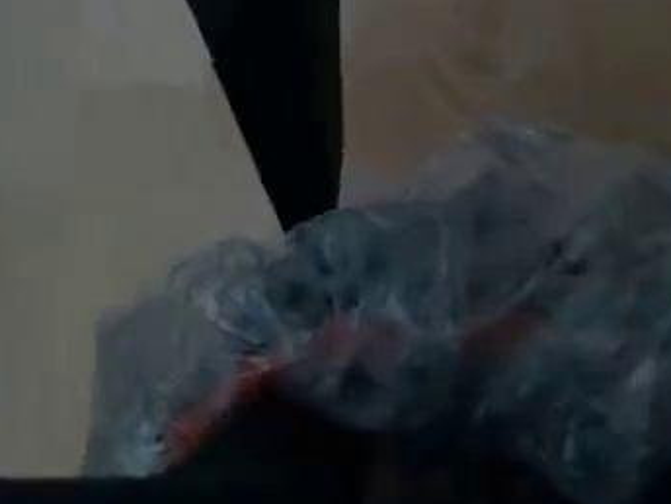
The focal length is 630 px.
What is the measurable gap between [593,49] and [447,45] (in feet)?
0.123

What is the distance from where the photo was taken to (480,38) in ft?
0.538

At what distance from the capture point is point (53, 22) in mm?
188

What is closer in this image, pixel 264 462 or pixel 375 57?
pixel 264 462

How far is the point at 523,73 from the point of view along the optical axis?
0.162m

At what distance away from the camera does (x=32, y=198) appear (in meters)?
0.189

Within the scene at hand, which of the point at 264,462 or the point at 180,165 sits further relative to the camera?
the point at 180,165

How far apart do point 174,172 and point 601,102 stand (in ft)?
0.386

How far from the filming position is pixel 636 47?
6.18 inches

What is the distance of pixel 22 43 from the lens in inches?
7.49

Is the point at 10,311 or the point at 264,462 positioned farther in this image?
the point at 10,311

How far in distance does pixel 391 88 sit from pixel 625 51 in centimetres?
6.1

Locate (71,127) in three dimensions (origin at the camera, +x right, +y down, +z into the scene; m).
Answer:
(-0.078, -0.037, 0.187)

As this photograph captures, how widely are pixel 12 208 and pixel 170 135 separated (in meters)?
0.054

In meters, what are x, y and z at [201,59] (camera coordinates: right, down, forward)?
(-0.038, -0.055, 0.179)

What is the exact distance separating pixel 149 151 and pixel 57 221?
1.36 inches

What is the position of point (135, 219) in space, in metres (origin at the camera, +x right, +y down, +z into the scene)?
(-0.057, -0.009, 0.182)

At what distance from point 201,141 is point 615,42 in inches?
4.49

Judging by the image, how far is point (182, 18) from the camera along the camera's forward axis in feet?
0.592

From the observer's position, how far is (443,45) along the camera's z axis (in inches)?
6.52

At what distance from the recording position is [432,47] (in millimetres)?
166
